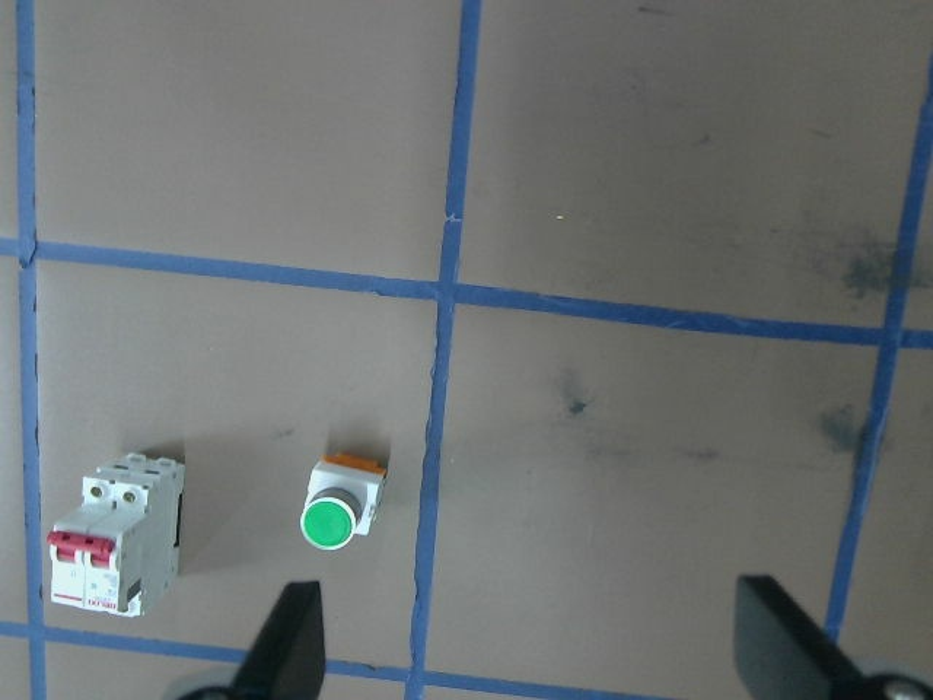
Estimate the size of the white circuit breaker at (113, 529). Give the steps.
Physical size ≈ 8.0 cm
Edge pixels: (108, 612), (119, 460)
Apparent size = √((119 − 108)² + (612 − 460)²) = 152 px
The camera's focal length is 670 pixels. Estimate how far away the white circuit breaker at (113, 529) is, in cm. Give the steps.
Distance = focal length × physical size ÷ apparent size = 670 × 8.0 ÷ 152 = 35.3 cm
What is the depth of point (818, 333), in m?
0.37
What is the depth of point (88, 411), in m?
0.39
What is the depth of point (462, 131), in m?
0.36
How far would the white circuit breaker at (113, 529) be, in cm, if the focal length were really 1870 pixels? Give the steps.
Distance = focal length × physical size ÷ apparent size = 1870 × 8.0 ÷ 152 = 98.4 cm
